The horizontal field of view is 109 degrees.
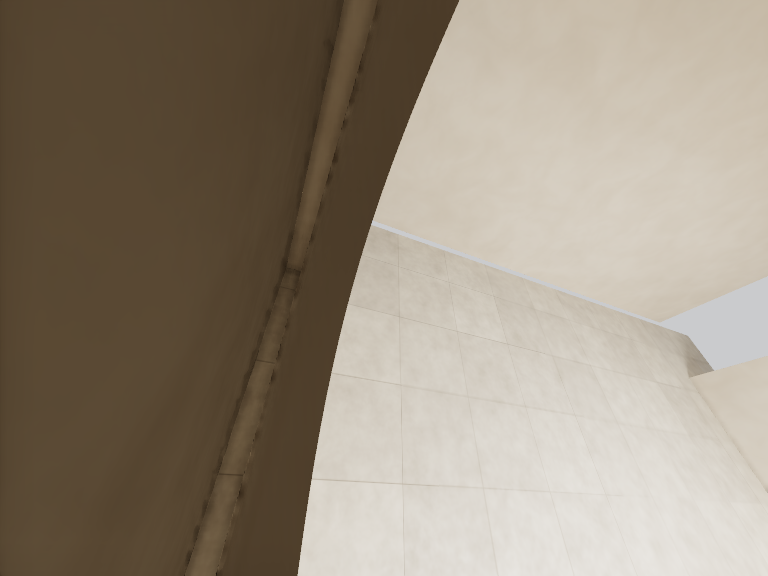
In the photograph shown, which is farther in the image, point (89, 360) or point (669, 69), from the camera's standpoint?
point (669, 69)

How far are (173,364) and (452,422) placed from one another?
2059 mm

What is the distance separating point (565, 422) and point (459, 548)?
151.4 centimetres

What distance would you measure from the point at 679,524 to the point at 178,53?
13.168ft

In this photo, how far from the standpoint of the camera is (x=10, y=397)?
0.137 m

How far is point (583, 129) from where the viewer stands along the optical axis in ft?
7.525

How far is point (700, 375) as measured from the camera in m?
3.766

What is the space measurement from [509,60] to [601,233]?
222.0 cm

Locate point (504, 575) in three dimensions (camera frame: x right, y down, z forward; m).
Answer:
(0.701, 1.673, 1.601)

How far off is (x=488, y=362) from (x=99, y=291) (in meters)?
2.693

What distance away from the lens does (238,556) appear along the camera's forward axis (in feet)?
0.201

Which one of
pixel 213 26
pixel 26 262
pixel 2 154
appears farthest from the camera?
pixel 213 26

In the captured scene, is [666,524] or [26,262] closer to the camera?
[26,262]

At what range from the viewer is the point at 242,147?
374 mm

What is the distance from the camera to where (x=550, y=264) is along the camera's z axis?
3.548 metres

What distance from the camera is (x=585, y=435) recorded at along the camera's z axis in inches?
97.52

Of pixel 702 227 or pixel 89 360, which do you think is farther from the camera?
pixel 702 227

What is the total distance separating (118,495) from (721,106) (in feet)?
12.536

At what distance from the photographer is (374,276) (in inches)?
101.42

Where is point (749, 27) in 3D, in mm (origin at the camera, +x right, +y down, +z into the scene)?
(2387, -1701, 1797)

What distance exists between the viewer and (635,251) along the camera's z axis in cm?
334.4

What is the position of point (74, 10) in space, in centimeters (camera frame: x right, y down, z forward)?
(-13.1, -11.7, 11.6)

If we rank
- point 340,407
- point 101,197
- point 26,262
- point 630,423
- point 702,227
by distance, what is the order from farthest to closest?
1. point 702,227
2. point 630,423
3. point 340,407
4. point 101,197
5. point 26,262
